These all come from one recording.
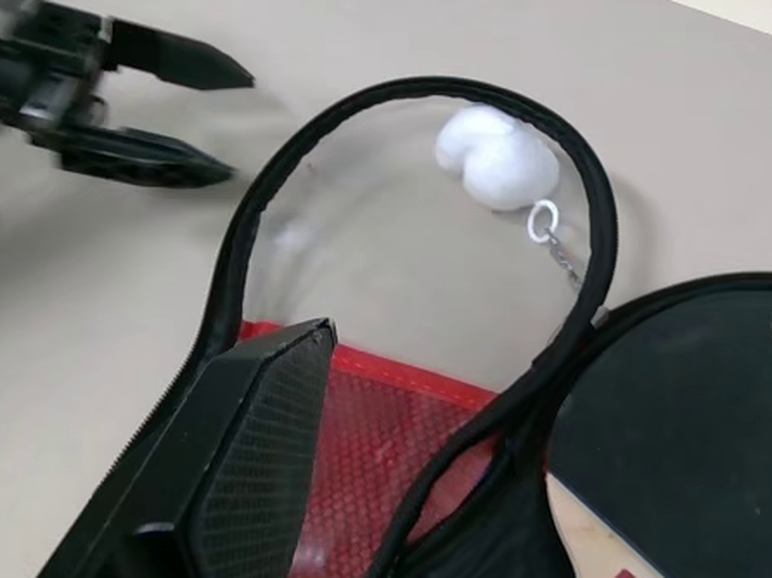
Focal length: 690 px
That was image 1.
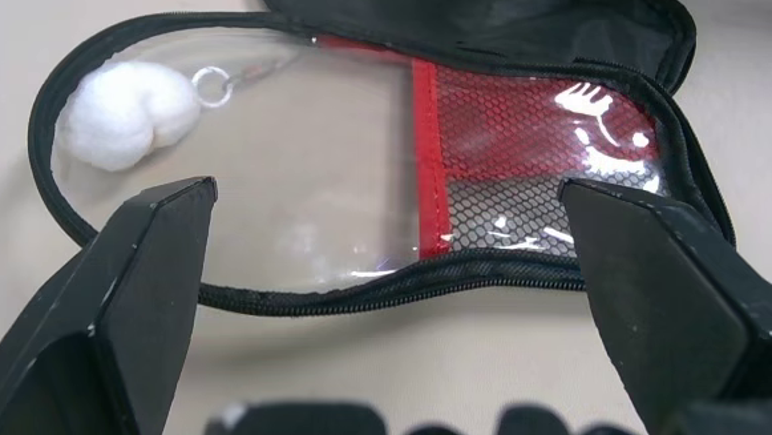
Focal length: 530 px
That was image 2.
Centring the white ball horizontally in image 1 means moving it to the left.
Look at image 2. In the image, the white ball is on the left.
